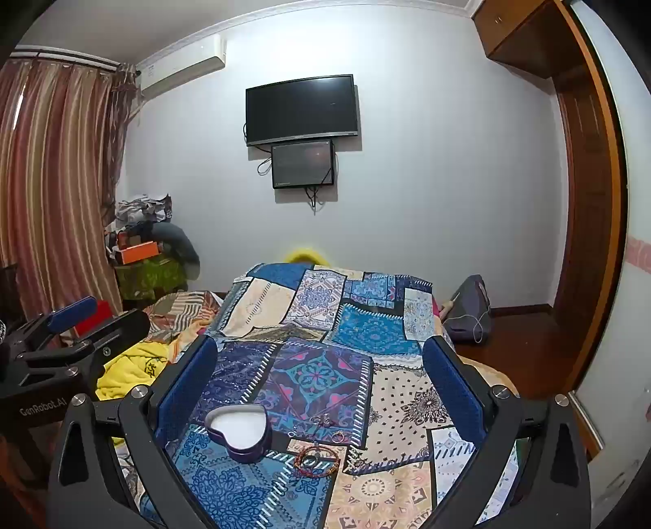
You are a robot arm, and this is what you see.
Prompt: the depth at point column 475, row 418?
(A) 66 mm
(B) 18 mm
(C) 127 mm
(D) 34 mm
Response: A

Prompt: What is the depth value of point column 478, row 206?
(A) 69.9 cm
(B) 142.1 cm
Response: B

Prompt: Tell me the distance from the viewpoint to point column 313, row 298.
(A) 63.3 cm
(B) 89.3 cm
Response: B

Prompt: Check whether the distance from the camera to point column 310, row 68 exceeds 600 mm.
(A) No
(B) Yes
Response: B

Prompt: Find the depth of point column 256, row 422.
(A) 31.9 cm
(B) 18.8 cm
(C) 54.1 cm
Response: A

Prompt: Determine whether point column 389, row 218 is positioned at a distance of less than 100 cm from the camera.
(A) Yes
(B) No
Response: B

